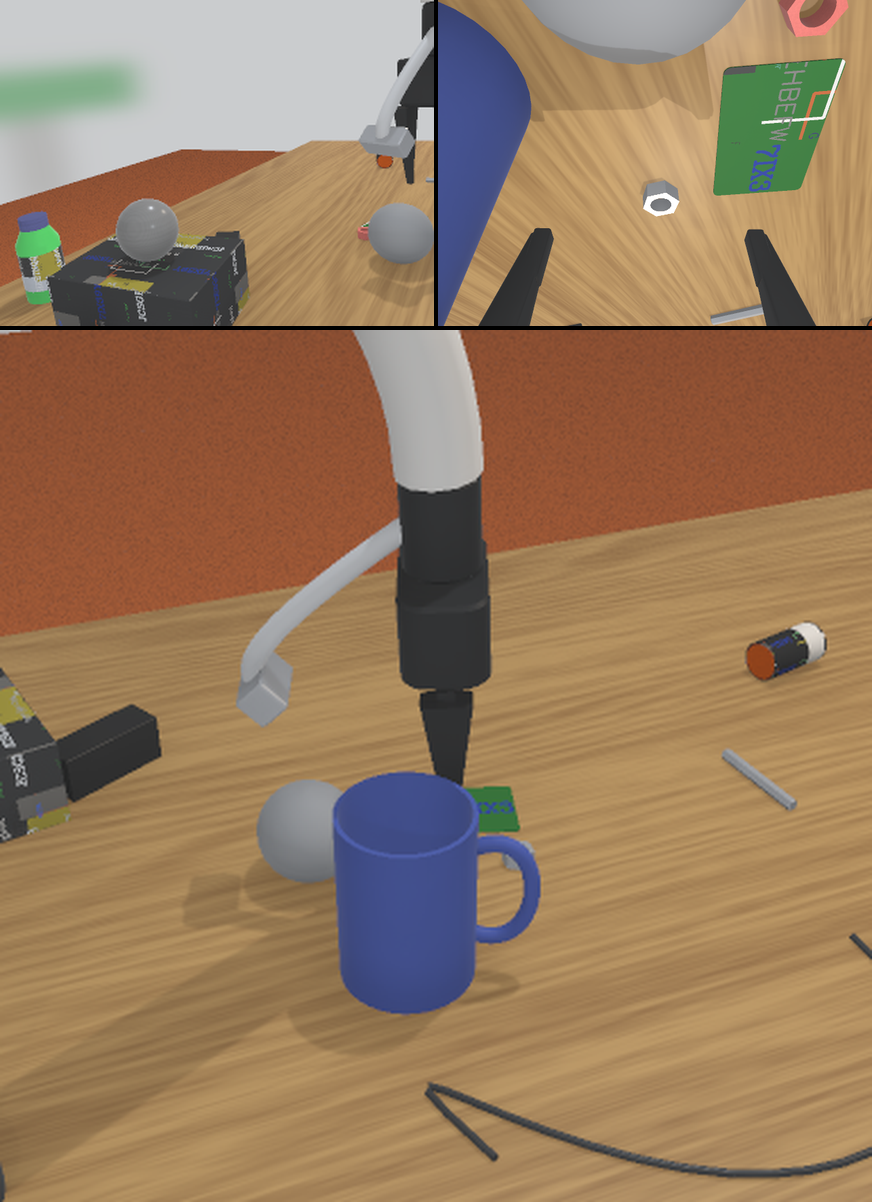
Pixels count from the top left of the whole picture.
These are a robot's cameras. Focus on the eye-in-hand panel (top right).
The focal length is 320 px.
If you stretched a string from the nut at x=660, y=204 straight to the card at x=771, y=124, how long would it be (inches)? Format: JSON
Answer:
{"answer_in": 3.2}
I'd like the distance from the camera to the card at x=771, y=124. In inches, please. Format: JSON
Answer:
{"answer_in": 6.4}
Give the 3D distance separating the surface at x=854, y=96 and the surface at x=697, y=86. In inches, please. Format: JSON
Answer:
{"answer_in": 3.0}
